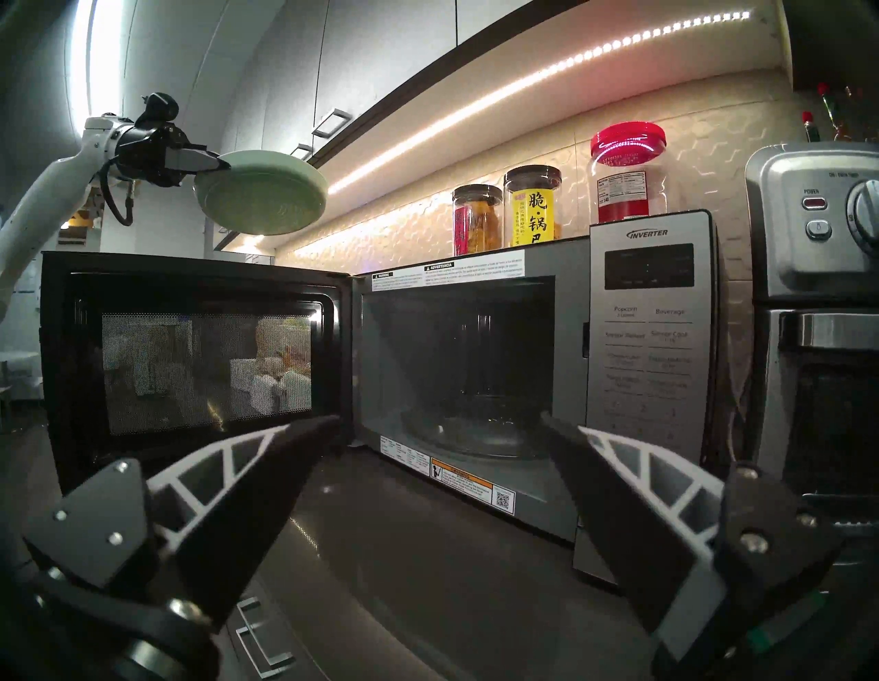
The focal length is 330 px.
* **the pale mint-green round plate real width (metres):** 0.168
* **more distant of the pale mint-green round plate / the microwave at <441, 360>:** microwave
